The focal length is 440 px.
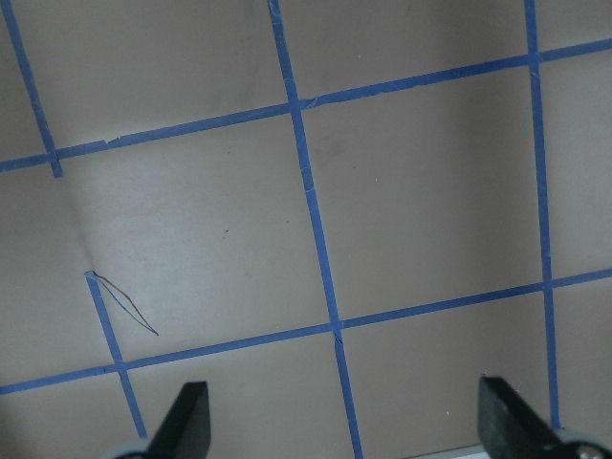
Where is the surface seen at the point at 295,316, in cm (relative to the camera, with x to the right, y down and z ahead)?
(-1.4, 9.5, 49.0)

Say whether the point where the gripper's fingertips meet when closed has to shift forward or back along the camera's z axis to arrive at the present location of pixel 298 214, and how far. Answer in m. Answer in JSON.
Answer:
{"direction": "forward", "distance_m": 0.303}

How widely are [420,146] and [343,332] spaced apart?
8.53 inches

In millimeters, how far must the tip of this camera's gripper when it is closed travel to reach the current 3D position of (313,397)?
381

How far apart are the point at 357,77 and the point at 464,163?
0.14m

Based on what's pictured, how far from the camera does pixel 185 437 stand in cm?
11.9

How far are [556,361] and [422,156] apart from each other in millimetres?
291

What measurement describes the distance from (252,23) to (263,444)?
1.517 ft

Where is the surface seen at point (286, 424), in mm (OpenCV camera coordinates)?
(-25, 229, 523)

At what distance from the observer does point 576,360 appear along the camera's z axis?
514 mm

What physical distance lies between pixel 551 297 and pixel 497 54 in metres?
0.27

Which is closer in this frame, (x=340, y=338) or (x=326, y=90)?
(x=326, y=90)

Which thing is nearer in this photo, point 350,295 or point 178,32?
point 178,32

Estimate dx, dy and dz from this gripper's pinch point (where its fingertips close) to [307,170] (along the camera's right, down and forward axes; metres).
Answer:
(-0.012, -0.118, 0.292)

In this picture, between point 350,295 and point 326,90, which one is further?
point 350,295

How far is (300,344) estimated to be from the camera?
49.9 centimetres

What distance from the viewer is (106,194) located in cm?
45.2

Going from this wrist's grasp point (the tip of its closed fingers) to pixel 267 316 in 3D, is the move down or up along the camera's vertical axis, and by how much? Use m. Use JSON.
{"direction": "down", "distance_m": 0.037}

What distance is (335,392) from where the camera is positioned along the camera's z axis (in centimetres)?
51.4

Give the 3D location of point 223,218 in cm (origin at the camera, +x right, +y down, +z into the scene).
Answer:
(-8.8, -1.1, 46.1)

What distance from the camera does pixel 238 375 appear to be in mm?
506

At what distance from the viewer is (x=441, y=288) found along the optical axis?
487 millimetres

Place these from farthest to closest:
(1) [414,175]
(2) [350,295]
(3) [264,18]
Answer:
(2) [350,295]
(1) [414,175]
(3) [264,18]

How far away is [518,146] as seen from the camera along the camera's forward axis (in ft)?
1.48

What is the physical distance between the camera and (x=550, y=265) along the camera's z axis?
484 millimetres

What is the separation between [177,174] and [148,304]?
14.6cm

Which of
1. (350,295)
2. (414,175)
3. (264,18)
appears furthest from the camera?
(350,295)
